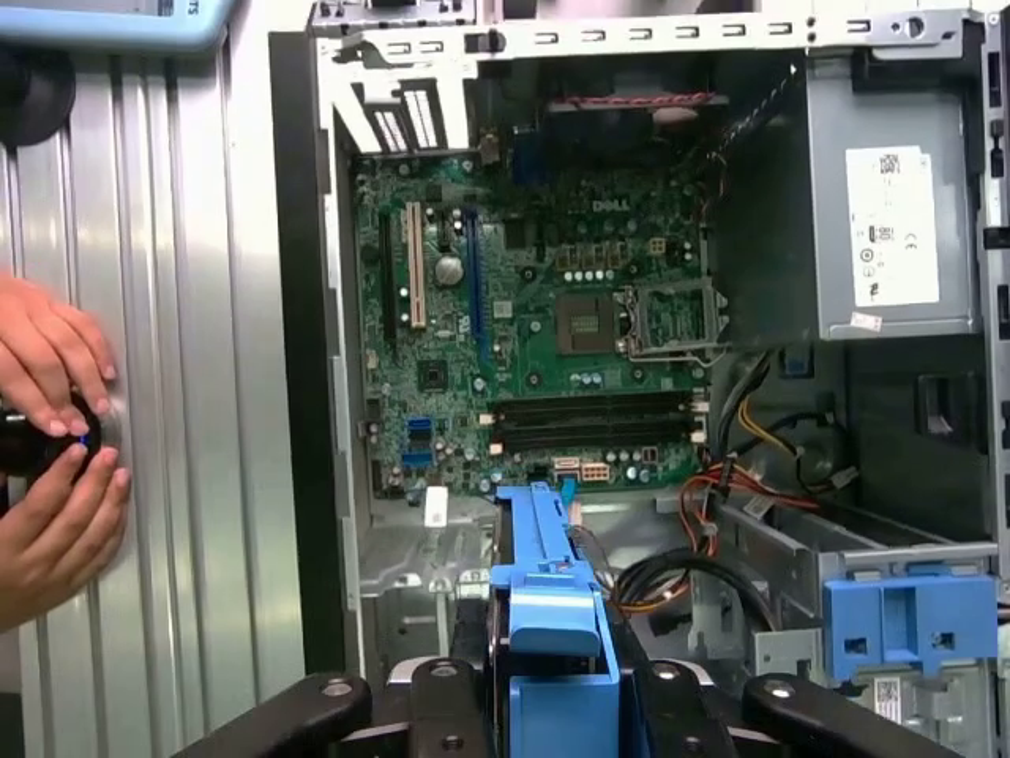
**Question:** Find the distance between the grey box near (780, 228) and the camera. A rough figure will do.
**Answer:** 341 mm or so.

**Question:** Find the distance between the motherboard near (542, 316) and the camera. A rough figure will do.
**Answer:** 444 mm or so.

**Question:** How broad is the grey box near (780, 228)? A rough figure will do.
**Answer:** Roughly 136 mm.

